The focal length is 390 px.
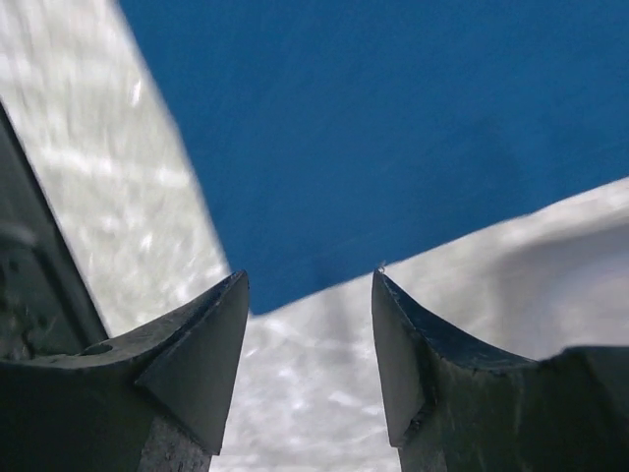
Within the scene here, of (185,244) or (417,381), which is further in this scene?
(185,244)

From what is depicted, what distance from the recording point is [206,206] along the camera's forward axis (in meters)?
0.237

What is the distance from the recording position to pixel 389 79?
0.711 feet

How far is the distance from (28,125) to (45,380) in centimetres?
23.5

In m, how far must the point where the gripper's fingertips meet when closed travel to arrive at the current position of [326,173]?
0.100

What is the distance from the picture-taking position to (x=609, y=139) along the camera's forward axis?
23.3 centimetres

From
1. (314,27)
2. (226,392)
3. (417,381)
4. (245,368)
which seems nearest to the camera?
(417,381)

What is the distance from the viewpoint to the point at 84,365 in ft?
0.201

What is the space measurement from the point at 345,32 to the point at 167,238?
0.161 m

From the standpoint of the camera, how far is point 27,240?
238mm

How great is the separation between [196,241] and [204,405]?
16.3 centimetres

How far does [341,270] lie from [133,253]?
0.134 metres

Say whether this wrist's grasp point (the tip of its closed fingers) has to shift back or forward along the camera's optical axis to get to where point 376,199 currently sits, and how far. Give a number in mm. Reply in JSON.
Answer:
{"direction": "forward", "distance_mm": 90}

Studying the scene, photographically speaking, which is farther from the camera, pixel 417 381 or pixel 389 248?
pixel 389 248

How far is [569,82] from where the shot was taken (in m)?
0.221

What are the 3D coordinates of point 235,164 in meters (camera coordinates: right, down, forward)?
(-0.052, -0.041, 0.229)

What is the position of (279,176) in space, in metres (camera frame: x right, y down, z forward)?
(-0.026, -0.034, 0.232)

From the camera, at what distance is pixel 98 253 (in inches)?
9.64

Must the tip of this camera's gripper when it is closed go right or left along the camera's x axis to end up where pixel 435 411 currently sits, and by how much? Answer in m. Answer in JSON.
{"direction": "right", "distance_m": 0.024}

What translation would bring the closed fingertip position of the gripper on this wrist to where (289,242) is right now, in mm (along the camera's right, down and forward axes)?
(-16, -13, 97)

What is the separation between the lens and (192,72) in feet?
0.694

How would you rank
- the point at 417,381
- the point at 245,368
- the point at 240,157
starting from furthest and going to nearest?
the point at 245,368 > the point at 240,157 > the point at 417,381

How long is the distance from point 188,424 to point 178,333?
1.9 centimetres

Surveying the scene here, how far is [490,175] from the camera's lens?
237mm

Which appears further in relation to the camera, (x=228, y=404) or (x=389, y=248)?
(x=389, y=248)

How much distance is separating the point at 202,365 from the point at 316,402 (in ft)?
0.727

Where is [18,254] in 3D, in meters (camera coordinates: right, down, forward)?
(-0.189, 0.012, 0.237)
